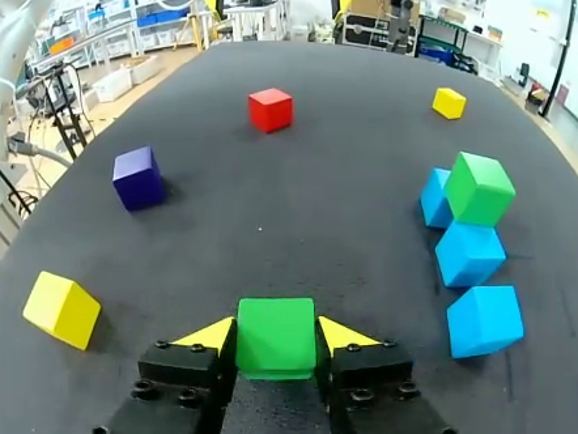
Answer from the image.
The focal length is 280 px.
[request] Checking: how far is the blue cube near column 484, row 320 from my camera right now?
(A) 97mm
(B) 54mm
(C) 174mm
[reply] (A)
[request] quick check: the yellow cube near column 60, row 307 or the red cube near column 270, row 106 closer to cam?
(A) the red cube
(B) the yellow cube
[reply] (B)
[request] What's the minimum gripper opening that fits around the red cube near column 270, row 106?
(A) 39mm
(B) 22mm
(C) 69mm
[reply] (A)
[request] In this picture, how far from the camera is the purple cube near column 136, row 178?
(A) 233mm
(B) 165mm
[reply] (B)
